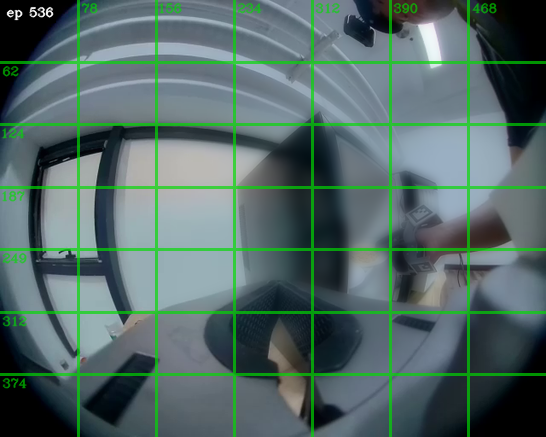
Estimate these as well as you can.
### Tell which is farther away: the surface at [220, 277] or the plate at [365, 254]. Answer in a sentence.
The farther one is the surface at [220, 277].

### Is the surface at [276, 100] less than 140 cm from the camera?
yep

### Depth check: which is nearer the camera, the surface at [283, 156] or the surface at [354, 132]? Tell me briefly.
Closer: the surface at [283, 156]

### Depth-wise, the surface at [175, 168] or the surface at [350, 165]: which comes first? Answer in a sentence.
The surface at [350, 165] sits closer.

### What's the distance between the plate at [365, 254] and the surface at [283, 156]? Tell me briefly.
Somewhere around 35.1 cm.

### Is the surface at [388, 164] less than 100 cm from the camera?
nope

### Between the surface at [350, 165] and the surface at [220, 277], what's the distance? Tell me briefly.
Best guess: 93.2 cm.

